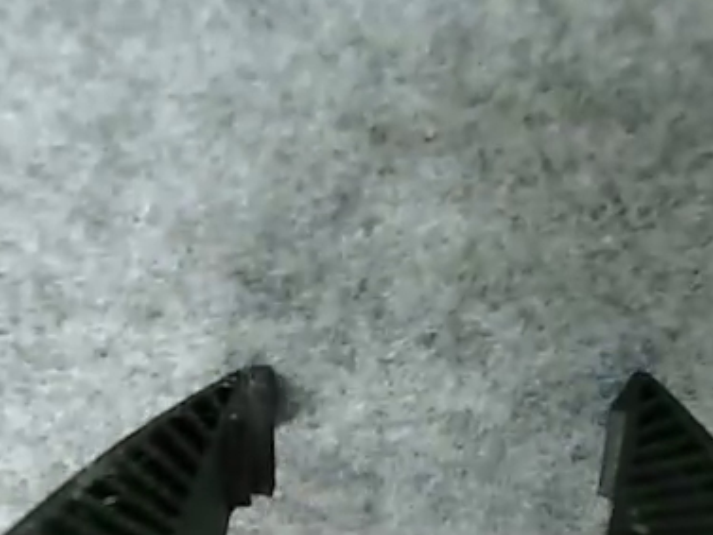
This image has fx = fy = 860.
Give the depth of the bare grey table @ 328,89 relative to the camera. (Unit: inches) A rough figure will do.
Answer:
I'd estimate 4 inches.
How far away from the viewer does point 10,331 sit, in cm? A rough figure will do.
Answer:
The depth is 11 centimeters.
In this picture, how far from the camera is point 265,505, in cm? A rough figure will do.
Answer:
Maybe 13 centimeters.
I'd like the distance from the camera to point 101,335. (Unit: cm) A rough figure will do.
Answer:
Maybe 11 centimeters.
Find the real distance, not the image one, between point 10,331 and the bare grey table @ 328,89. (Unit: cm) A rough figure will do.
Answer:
Around 5 centimeters.
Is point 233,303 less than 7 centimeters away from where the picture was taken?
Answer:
no
